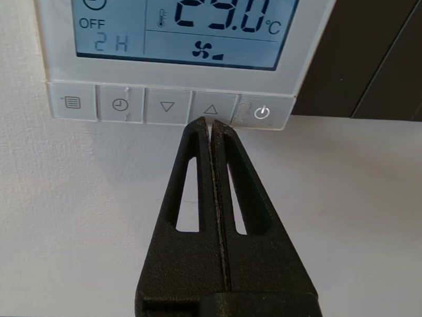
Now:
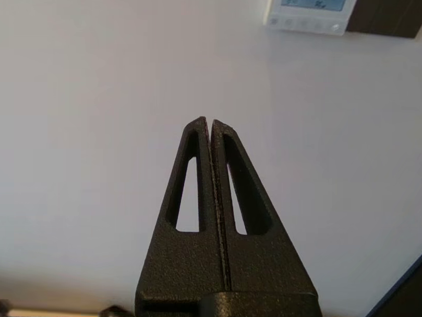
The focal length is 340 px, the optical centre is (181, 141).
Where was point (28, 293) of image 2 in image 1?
out of view
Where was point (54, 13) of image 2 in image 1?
out of view
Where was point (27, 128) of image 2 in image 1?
out of view
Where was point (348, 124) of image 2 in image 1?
hidden
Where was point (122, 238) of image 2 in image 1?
out of view
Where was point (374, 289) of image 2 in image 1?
out of view
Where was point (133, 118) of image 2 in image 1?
out of view
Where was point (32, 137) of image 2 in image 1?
out of view
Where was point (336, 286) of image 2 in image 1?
out of view
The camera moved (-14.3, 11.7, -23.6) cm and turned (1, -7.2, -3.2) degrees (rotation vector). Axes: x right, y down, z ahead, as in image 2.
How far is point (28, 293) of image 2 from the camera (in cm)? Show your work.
Match in image 1: out of view, so can't triangulate
Depth: about 69.3 cm
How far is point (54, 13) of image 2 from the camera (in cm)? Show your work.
Match in image 1: out of view, so can't triangulate
Depth: about 35.2 cm
